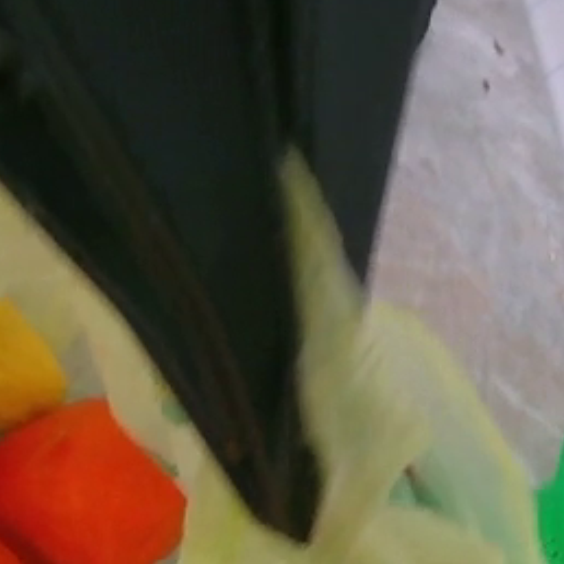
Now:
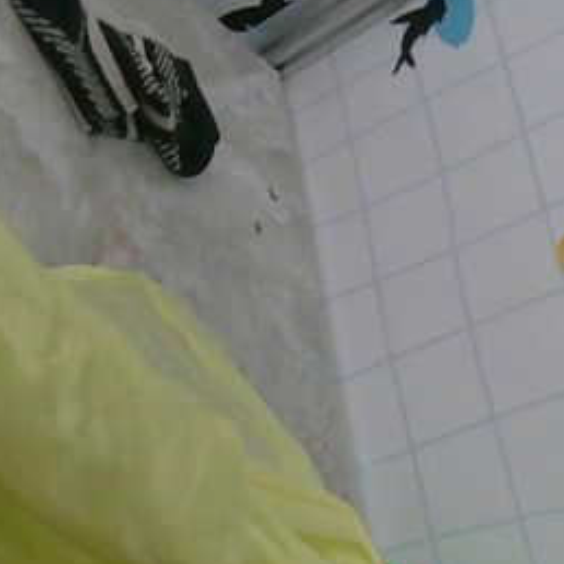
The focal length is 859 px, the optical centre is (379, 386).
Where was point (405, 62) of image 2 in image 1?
out of view
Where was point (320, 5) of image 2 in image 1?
out of view
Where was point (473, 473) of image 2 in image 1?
out of view
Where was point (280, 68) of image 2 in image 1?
out of view
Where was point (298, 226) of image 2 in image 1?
[529, 76]
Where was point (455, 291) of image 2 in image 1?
out of view
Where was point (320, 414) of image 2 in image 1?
out of view
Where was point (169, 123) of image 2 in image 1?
out of view
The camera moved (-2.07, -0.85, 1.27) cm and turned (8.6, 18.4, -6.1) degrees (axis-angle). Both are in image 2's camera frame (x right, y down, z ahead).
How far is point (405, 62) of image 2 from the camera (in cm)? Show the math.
Same point in image 1: out of view, so can't triangulate
Depth by eye ≈ 76.2 cm
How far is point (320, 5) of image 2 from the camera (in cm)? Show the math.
Same point in image 1: out of view, so can't triangulate
Depth by eye ≈ 79.0 cm
